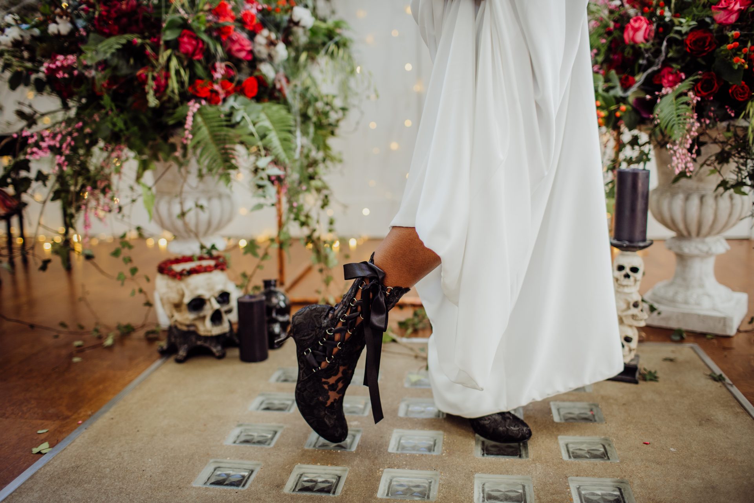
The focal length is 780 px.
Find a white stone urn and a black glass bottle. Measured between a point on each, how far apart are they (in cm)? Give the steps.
White stone urn: at (191, 206), depth: about 199.3 cm
Black glass bottle: at (276, 314), depth: about 194.2 cm
Difference in the image plane: about 34.9 cm
Depth difference = 199.3 - 194.2 = 5.1 cm
Total distance = sqrt(difference in the image plane^2 + depth difference^2) = sqrt(34.9^2 + 5.1^2) = 35.3 cm
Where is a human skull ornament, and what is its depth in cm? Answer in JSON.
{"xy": [197, 305], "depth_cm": 186.3}
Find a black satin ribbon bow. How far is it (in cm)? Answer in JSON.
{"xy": [372, 325], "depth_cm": 140.4}
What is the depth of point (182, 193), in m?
1.97
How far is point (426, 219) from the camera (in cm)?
130.7
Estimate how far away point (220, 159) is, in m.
1.78
